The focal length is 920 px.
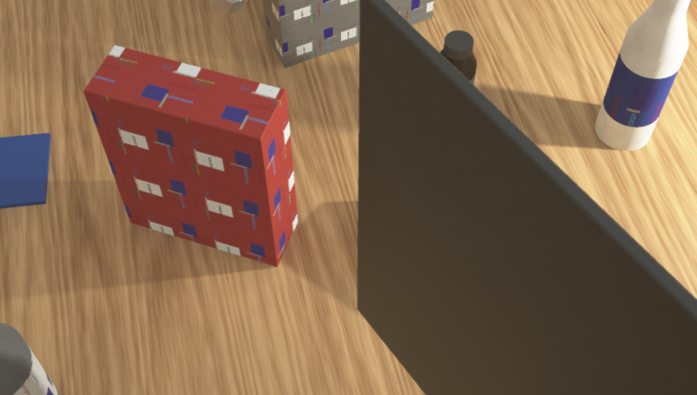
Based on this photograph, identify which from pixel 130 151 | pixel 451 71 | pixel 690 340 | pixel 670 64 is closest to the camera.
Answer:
pixel 690 340

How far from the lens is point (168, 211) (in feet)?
2.939

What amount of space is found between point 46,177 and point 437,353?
1.638ft

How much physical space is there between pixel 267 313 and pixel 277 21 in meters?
0.334

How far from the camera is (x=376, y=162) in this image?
0.603 metres

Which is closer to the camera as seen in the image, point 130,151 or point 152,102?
point 152,102

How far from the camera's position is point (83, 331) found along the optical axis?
87.3 centimetres

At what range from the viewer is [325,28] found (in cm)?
104.2

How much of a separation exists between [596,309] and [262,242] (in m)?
0.473

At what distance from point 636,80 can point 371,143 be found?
42.3cm

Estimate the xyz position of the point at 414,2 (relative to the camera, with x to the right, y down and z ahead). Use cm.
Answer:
(7.7, -22.8, 107.4)

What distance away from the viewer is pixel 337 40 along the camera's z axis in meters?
1.067

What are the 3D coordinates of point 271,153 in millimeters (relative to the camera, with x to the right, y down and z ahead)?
(-66, -38, 786)

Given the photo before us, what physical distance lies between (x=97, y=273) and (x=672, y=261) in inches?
22.47

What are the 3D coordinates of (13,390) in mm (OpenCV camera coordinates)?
(-266, 153, 729)

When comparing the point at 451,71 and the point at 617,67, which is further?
the point at 617,67

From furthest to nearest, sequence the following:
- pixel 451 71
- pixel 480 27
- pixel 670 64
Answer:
1. pixel 480 27
2. pixel 670 64
3. pixel 451 71

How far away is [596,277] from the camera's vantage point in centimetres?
44.1

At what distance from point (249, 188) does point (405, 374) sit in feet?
0.732

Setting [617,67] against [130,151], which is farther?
[617,67]

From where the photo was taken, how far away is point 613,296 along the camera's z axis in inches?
17.15

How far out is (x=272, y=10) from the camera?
3.343 feet

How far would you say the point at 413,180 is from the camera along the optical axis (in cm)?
56.6
